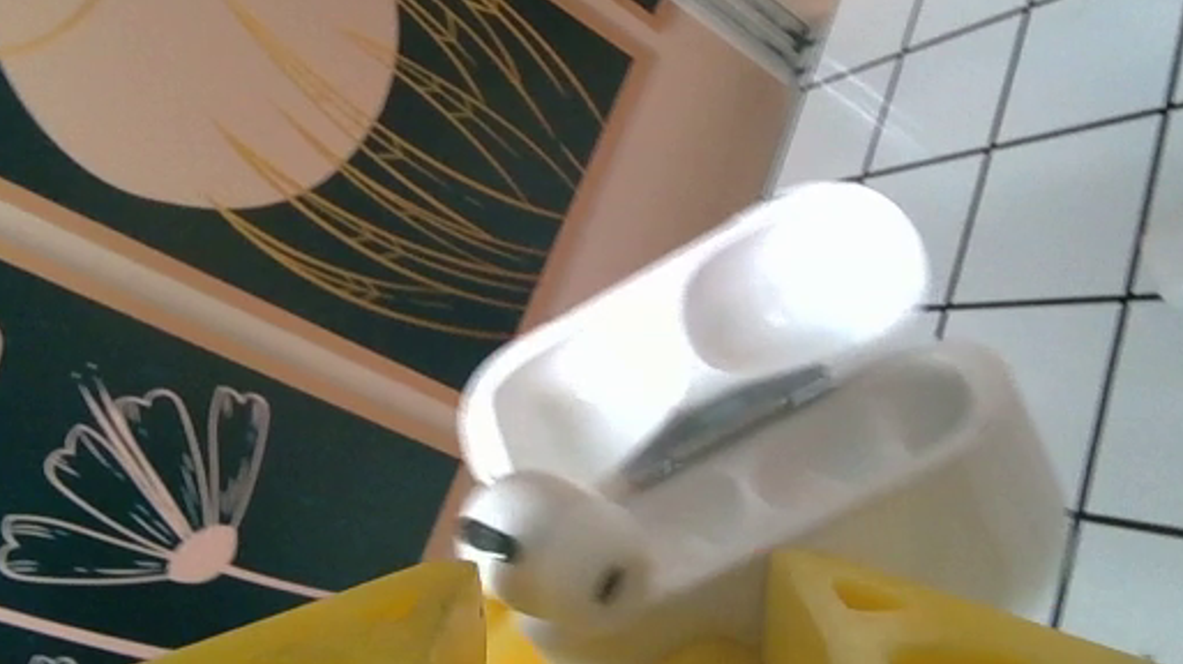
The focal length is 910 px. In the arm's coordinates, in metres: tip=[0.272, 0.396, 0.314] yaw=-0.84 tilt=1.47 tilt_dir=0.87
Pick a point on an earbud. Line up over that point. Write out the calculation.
Earbud: pixel (556, 552)
Going straight down, the gripper lands at: (626, 603)
Gap right in the picture ≈ 0.001 m
Gap up in the picture ≈ 0.000 m
Picture right, in the arm's axes = (cos(yaw), sin(yaw)) = (cos(-0.84), sin(-0.84)) = (0.667, -0.745)
Picture up, in the arm's axes = (-sin(yaw), cos(yaw)) = (0.745, 0.667)
Move = gap right × picture right + gap up × picture up = 0.001 × (0.667, -0.745) + 0.000 × (0.745, 0.667) = (0.001, -0.001) m
Goal = tip + move = (0.272, 0.396) + (0.001, -0.001) = (0.273, 0.395) m
Length of the move = √(0.001² + (-0.001)²) = 0.001 m
Lined up already (within 0.02 m)? 0.001 < 0.02, so yes
